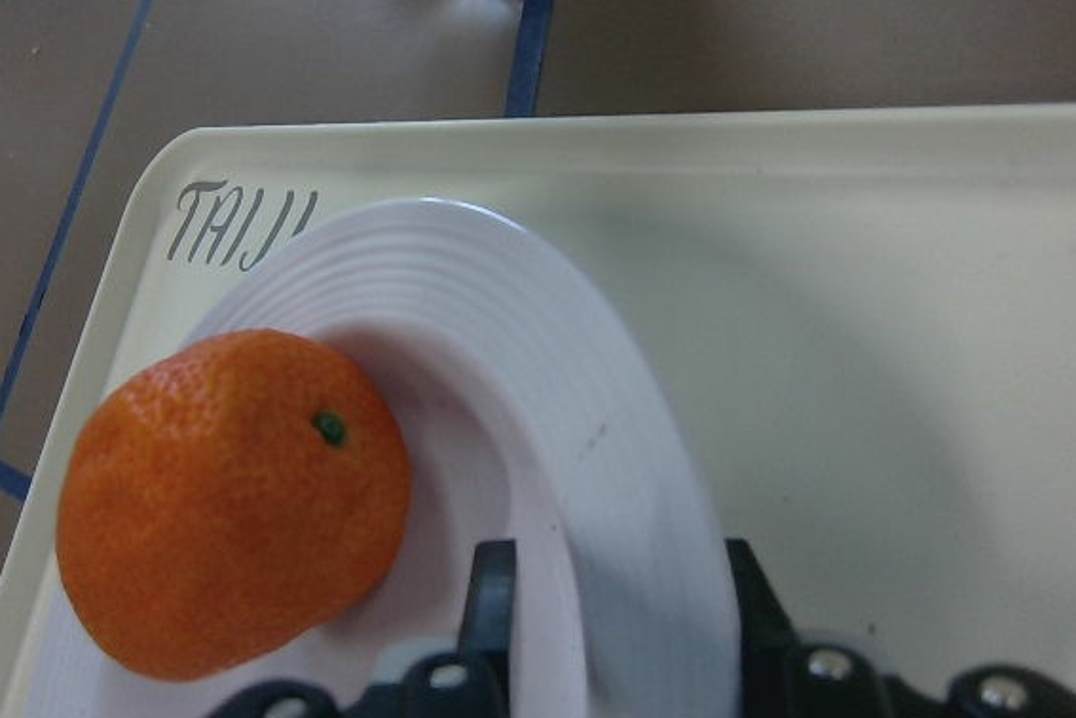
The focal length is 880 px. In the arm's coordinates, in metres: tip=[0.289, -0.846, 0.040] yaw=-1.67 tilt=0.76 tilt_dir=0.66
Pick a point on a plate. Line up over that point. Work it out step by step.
Plate: at (543, 435)
Spot straight below the gripper: (611, 599)
Offset right in the picture ≈ 0.000 m
Offset up in the picture ≈ 0.026 m
Picture right, in the arm's axes = (cos(yaw), sin(yaw)) = (cos(-1.67), sin(-1.67)) = (-0.099, -0.995)
Picture up, in the arm's axes = (-sin(yaw), cos(yaw)) = (0.995, -0.099)
Move = offset right × picture right + offset up × picture up = 0.000 × (-0.099, -0.995) + 0.026 × (0.995, -0.099) = (0.026, -0.003) m
New position = tip + move = (0.289, -0.846) + (0.026, -0.003) = (0.315, -0.849) m
Length of the move = √(0.026² + (-0.003)²) = 0.026 m
Lined up before moving (within 0.02 m)? 0.026 ≥ 0.02, so no
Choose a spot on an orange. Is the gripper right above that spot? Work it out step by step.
Orange: at (234, 498)
Spot straight below the gripper: (611, 599)
Offset right in the picture ≈ -0.063 m
Offset up in the picture ≈ 0.020 m
Picture right, in the arm's axes = (cos(yaw), sin(yaw)) = (cos(-1.67), sin(-1.67)) = (-0.099, -0.995)
Picture up, in the arm's axes = (-sin(yaw), cos(yaw)) = (0.995, -0.099)
Move = offset right × picture right + offset up × picture up = -0.063 × (-0.099, -0.995) + 0.020 × (0.995, -0.099) = (0.026, 0.061) m
New position = tip + move = (0.289, -0.846) + (0.026, 0.061) = (0.315, -0.785) m
Length of the move = √(0.026² + 0.061²) = 0.066 m
Lined up (within 0.02 m)? 0.066 ≥ 0.02, so no
